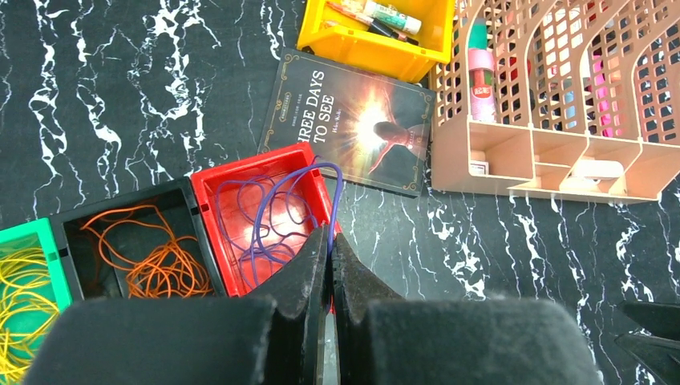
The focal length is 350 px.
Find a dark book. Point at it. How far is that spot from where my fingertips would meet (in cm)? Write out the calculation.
Where the fingertips would meet: at (328, 237), depth ~ 14.9 cm
Dark book: at (346, 108), depth ~ 44.2 cm
Forward = object depth - fingertip depth = 44.2 - 14.9 = 29.3 cm
Right of the fingertips ~ 1.8 cm
Down from the fingertips ~ -12.9 cm
Distance = sqrt(forward**2 + right**2 + down**2) = sqrt(29.3**2 + 1.8**2 + (-12.9)**2) = 32.1 cm
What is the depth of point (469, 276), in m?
0.450
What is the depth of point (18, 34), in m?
0.389
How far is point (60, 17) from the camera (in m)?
0.402
